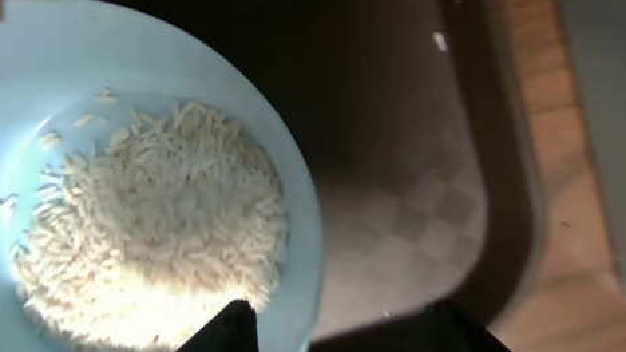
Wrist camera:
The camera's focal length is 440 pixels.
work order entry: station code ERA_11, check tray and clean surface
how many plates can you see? just one
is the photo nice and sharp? no, it's a bit blurry
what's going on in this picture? a pale plate with a pile of white grains on it sits by a dark tray on a wooden surface, with dark gripper tips at the bottom edge.
How far does the spot at pixel x=476, y=24 sit from the rice located at x=147, y=222 (inches)? Reply in plain English. As the crow flies, the rice located at x=147, y=222 to the spot at pixel x=476, y=24 is 4.8 inches.
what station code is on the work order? ERA_11
